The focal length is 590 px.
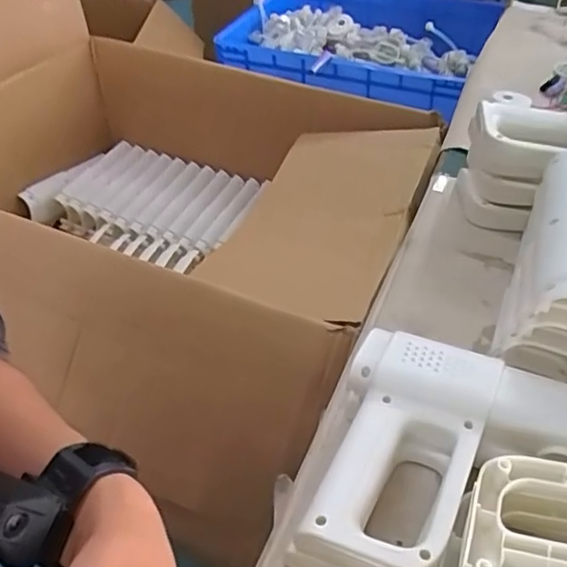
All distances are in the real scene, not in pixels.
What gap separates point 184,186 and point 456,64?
61.3 centimetres

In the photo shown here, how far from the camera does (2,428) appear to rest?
14.26 inches

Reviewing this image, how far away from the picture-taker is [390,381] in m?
0.420

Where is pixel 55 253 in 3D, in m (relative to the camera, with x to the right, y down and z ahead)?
(-0.234, -0.031, 0.614)

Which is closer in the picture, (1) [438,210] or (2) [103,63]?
(1) [438,210]

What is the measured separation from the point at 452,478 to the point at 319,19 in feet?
3.696

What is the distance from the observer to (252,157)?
3.434 ft

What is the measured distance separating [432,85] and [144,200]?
0.543 m

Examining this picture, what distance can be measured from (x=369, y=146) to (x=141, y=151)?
48.7 centimetres

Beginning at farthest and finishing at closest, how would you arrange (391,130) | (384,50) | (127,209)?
(384,50), (127,209), (391,130)

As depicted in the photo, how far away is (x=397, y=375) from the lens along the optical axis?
0.421 m

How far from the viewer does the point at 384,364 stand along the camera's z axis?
0.425 m

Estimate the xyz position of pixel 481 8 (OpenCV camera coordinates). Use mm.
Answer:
(430, -599, 1249)

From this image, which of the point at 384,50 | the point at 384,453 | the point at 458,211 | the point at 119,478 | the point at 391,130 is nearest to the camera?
the point at 119,478

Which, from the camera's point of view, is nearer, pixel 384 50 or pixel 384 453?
pixel 384 453

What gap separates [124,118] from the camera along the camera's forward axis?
1109mm

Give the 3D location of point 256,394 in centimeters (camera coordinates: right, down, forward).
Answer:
(-2.6, 10.8, 57.6)

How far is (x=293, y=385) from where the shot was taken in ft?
1.850

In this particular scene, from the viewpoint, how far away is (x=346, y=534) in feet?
1.124

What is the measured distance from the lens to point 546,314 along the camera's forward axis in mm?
413

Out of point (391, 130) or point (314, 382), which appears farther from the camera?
point (391, 130)

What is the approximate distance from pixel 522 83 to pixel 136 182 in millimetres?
657

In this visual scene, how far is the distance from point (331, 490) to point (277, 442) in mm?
215
